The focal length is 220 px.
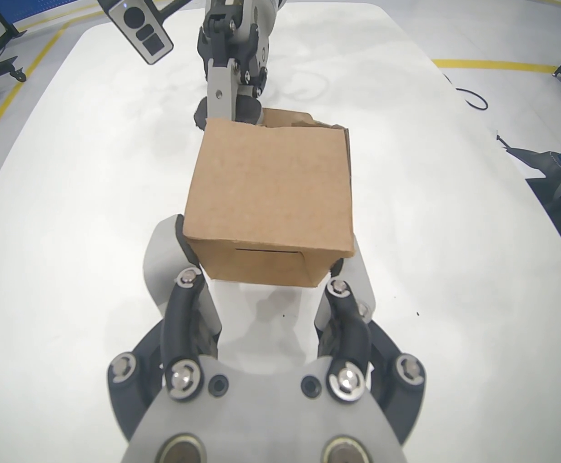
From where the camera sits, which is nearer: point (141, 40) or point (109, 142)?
point (141, 40)

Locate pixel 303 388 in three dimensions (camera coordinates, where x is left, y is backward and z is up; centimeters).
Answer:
(-0.6, -5.8, -4.3)

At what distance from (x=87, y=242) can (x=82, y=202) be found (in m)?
0.049

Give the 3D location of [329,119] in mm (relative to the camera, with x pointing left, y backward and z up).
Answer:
(-57, -256, 131)

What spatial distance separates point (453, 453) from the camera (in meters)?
0.123

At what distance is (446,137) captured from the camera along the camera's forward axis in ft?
0.822

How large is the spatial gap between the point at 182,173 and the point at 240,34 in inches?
5.02

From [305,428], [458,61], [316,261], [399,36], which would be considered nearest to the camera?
[305,428]

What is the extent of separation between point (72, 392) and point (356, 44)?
1.741ft

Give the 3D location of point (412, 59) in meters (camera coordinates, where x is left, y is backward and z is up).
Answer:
(-0.202, -0.326, 0.262)

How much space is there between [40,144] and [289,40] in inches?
15.05

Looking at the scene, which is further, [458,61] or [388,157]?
[458,61]

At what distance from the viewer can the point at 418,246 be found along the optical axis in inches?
7.44

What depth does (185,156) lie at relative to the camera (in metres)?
0.225

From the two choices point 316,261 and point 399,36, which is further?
point 399,36

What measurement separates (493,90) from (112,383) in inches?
79.20

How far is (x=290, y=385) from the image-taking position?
0.190ft

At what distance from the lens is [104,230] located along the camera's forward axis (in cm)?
18.5

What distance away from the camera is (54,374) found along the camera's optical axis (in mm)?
133

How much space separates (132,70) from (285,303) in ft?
1.287

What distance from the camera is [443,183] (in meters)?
0.220

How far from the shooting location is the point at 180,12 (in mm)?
382

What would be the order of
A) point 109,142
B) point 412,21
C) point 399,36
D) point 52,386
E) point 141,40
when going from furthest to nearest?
1. point 412,21
2. point 399,36
3. point 109,142
4. point 141,40
5. point 52,386
